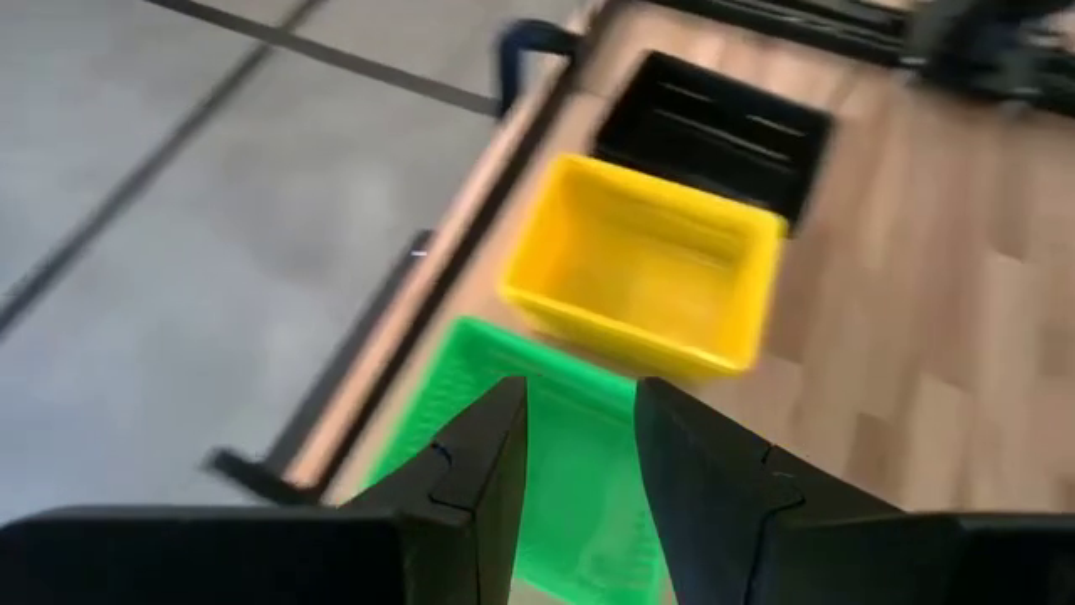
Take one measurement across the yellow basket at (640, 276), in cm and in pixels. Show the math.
True size ~ 15.6 cm
Opposite edges: (522, 233), (766, 308)
Size in pixels = sqrt((766 - 522)**2 + (308 - 233)**2) = 255 px
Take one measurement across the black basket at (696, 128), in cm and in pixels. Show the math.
True size ~ 16.3 cm
Opposite edges: (619, 101), (814, 172)
Size in pixels = sqrt((814 - 619)**2 + (172 - 101)**2) = 208 px
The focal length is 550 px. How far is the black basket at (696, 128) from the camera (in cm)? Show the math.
Distance = focal length * true size / size in pixels = 550 * 16.3 / 208 = 43.1 cm
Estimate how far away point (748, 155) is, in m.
0.45
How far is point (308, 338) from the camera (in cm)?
135.3
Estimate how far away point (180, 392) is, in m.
1.29
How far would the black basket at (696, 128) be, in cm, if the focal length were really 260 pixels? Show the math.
Distance = focal length * true size / size in pixels = 260 * 16.3 / 208 = 20.4 cm
